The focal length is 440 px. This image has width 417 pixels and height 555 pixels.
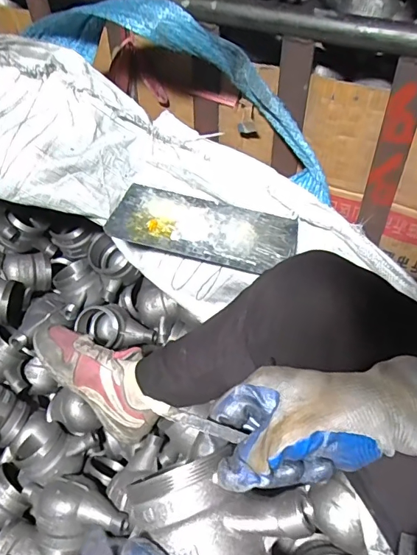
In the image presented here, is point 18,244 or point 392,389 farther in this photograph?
point 18,244

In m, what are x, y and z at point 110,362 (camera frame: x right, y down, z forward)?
(-0.148, 0.128, 0.666)

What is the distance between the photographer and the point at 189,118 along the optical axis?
66.7cm

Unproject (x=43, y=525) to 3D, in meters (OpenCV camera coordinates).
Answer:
(-0.217, 0.326, 0.580)

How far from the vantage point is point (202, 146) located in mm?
590

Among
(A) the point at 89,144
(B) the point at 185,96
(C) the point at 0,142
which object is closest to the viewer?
(C) the point at 0,142

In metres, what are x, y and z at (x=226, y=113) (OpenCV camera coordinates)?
(0.026, -0.234, 0.632)

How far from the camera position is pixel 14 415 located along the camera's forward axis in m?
0.72

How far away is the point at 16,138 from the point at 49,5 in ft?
0.78

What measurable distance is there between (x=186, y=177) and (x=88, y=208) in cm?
13.9

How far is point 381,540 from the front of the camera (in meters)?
0.42

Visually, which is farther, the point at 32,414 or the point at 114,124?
the point at 32,414

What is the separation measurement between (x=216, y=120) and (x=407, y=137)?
262 millimetres

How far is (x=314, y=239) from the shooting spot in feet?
1.99

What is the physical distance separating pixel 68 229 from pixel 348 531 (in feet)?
2.03

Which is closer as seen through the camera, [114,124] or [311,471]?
[311,471]

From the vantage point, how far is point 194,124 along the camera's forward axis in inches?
26.31

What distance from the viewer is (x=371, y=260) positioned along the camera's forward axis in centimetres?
55.3

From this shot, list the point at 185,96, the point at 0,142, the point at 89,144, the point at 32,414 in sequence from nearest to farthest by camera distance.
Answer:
the point at 0,142, the point at 89,144, the point at 185,96, the point at 32,414

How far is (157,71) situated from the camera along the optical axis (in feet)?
2.05

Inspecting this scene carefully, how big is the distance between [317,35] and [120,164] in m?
0.29

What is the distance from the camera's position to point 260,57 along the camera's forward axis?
1.834ft

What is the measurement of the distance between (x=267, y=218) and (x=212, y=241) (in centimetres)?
9.3
